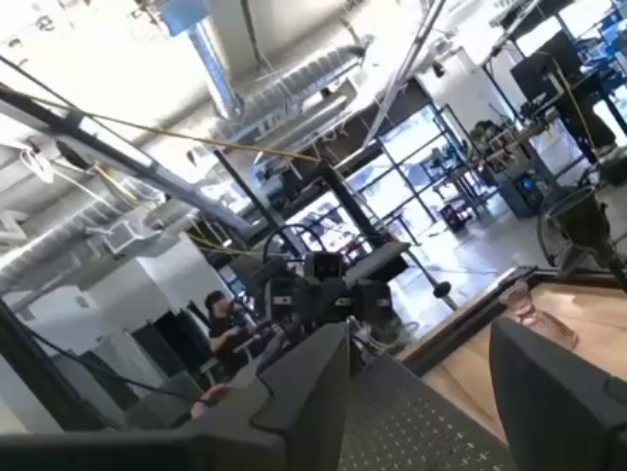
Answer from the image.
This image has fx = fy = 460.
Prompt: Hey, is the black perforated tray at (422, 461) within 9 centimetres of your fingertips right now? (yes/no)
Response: No.

